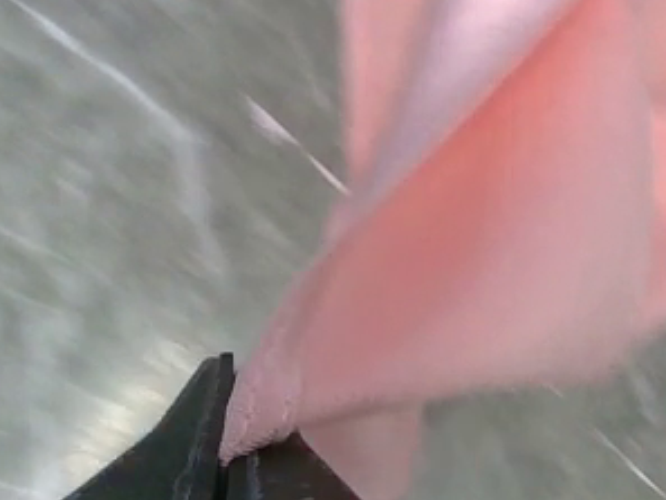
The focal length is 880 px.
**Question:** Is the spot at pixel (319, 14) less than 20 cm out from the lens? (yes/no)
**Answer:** No.

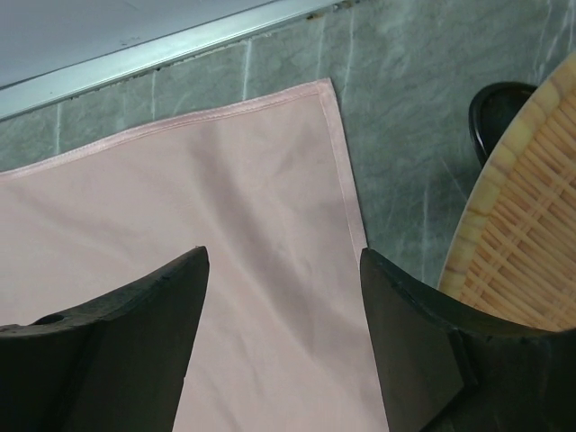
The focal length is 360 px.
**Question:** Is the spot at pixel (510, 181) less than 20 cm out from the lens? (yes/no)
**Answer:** Yes.

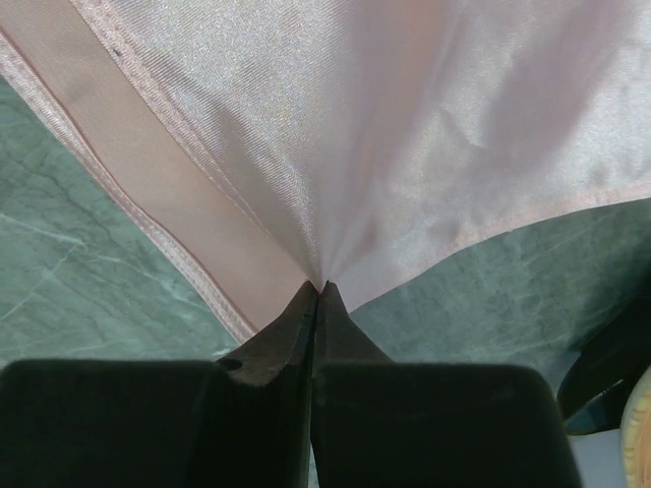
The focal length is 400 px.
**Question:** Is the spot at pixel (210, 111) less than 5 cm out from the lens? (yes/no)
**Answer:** No.

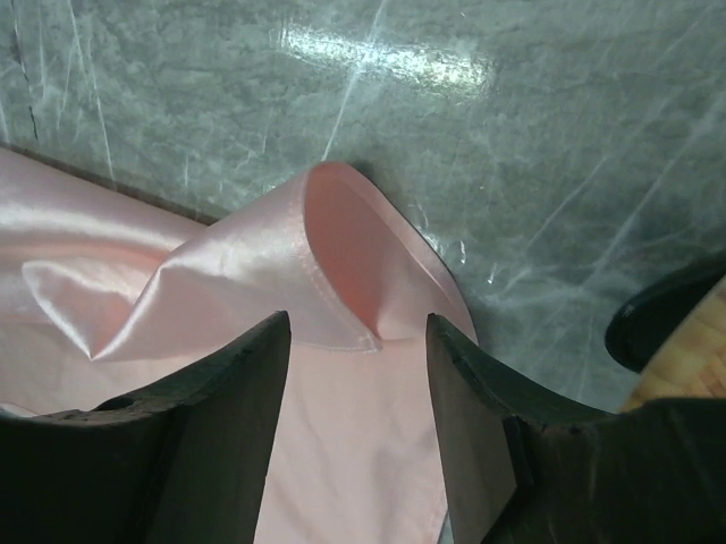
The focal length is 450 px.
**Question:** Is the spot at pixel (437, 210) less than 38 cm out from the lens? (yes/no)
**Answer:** Yes.

